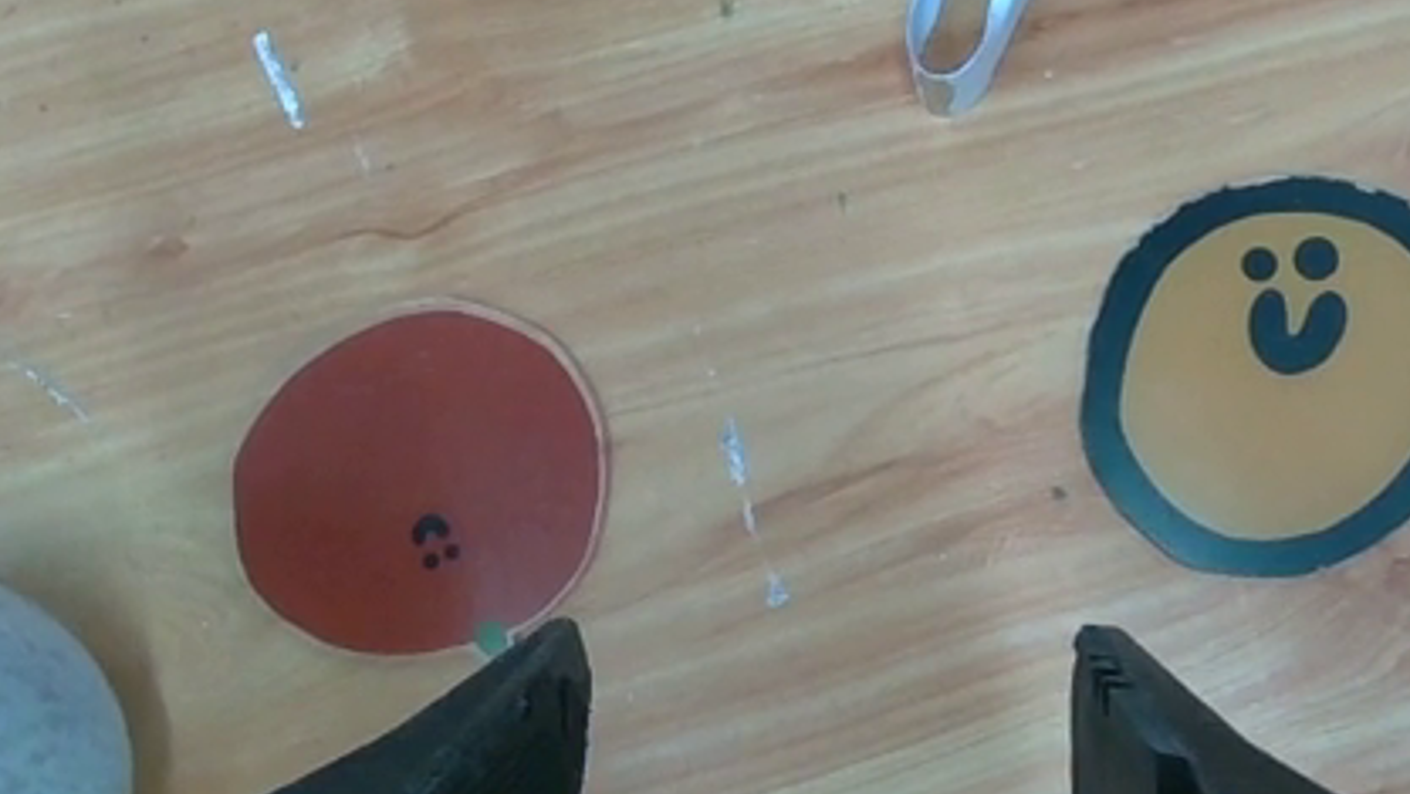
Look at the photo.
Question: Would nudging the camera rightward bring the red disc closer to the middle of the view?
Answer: no

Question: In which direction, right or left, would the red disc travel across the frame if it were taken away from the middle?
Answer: left

